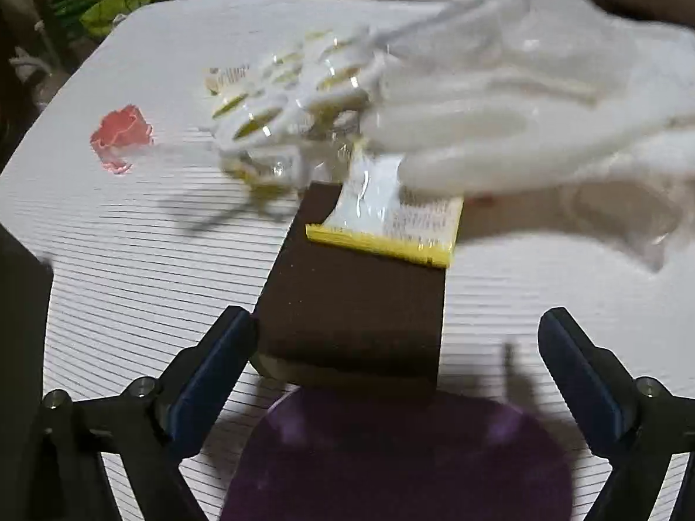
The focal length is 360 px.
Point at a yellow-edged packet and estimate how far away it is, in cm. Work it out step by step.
Pixel: (399, 219)
Edges: (341, 192), (460, 218)
Size in the image = sqrt((460 - 341)^2 + (218 - 192)^2) = 122 px
Physical size ≈ 5.0 cm
Depth = focal length * physical size / size in the image = 360 * 5.0 / 122 = 14.8 cm
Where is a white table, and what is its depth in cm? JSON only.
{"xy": [603, 302], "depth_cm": 16.9}
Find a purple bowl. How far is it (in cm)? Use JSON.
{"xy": [399, 495], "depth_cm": 10.4}
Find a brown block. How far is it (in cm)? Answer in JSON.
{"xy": [357, 295], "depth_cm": 12.7}
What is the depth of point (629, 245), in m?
0.189
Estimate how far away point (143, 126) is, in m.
0.233
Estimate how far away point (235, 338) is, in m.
0.095
